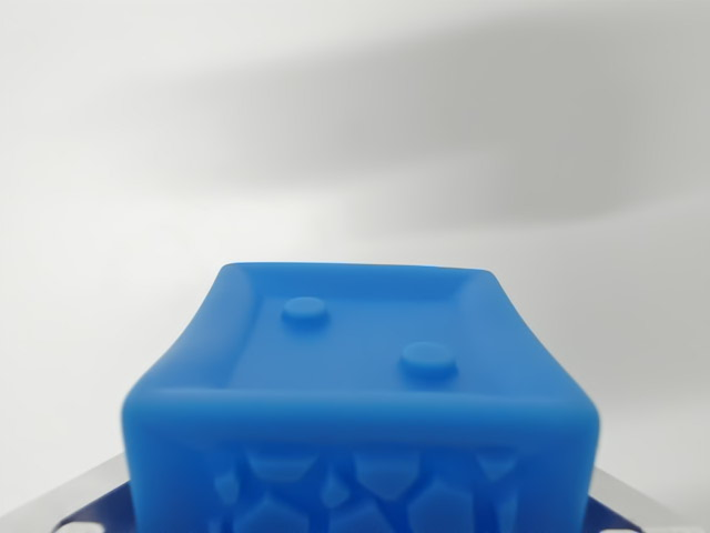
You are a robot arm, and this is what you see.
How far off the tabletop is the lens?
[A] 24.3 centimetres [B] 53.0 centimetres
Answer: A
